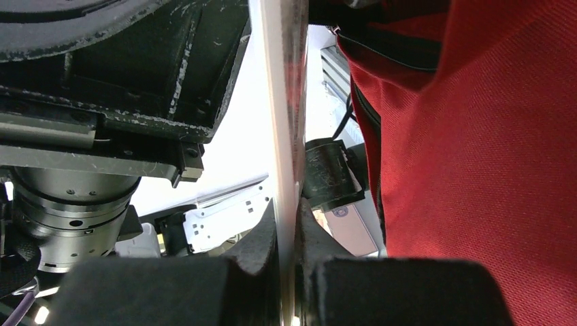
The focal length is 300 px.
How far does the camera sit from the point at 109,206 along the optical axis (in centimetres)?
15.6

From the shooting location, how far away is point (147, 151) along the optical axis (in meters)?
0.136

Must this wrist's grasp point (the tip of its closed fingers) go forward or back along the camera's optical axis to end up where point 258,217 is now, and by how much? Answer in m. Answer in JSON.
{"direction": "forward", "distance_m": 0.250}

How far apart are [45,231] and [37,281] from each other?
0.051 m

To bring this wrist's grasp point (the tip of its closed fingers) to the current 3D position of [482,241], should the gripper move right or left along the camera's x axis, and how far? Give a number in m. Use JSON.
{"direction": "right", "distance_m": 0.079}

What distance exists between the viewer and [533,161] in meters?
0.102

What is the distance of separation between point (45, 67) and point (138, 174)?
0.171 ft

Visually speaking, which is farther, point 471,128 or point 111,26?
point 471,128

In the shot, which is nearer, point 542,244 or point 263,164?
point 542,244

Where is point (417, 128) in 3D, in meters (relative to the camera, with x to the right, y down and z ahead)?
(0.070, -0.021, 0.162)

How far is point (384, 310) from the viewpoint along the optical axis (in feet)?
0.099

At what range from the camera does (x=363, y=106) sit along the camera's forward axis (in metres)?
0.228

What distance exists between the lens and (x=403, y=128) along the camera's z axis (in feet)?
0.572

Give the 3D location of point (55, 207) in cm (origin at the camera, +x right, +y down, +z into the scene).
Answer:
(-11.5, 2.0, 14.2)

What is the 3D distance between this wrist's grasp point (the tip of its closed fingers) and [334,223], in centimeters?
56.4

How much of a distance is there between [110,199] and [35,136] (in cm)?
5.3

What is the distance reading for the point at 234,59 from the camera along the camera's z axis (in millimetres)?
134

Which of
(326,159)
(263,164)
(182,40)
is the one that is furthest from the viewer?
(263,164)

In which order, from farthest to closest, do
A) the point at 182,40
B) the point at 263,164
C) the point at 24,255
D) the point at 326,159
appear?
the point at 263,164, the point at 326,159, the point at 24,255, the point at 182,40

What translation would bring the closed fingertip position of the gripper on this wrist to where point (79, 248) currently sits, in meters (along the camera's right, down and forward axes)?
(-0.122, 0.030, 0.020)

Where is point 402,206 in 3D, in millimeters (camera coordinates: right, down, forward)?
(68, 24, 180)

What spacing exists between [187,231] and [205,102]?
344mm

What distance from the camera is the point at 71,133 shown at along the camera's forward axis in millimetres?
111

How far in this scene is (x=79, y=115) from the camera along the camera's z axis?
0.111 meters

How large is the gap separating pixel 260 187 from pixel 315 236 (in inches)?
12.38

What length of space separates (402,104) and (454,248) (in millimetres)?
84

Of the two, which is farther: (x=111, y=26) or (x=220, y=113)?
(x=220, y=113)
